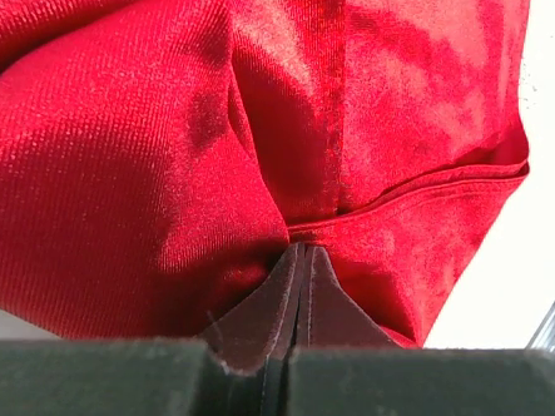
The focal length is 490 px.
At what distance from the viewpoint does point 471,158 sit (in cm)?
23.5

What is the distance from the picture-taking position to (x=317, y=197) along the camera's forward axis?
0.472ft

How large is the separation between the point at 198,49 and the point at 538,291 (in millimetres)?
498

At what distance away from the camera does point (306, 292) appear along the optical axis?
0.104 metres

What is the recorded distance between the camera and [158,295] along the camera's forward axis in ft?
0.325

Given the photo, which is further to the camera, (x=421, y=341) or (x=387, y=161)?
(x=421, y=341)

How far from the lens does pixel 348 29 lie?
5.45 inches

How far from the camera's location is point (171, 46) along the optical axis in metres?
0.081

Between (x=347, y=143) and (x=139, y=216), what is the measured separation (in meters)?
0.082

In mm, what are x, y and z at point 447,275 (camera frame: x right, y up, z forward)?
(87, -34, 243)

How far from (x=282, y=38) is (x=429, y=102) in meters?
0.096

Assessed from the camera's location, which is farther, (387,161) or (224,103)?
(387,161)

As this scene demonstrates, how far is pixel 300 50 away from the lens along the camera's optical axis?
0.120 metres

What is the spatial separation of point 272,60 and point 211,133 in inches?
1.08

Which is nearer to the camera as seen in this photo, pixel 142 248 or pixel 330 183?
pixel 142 248

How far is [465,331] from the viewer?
32.8 centimetres

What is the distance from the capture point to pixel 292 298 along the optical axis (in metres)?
0.101

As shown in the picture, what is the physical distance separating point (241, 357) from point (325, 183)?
0.261ft

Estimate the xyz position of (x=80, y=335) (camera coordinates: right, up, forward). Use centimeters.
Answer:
(-3.5, -2.3, 9.3)

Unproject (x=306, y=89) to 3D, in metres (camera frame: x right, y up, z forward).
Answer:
(0.007, 0.030, 0.122)

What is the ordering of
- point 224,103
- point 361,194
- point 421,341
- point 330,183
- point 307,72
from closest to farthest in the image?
point 224,103
point 307,72
point 330,183
point 361,194
point 421,341

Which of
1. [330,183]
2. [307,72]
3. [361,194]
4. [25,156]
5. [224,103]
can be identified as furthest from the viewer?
[361,194]
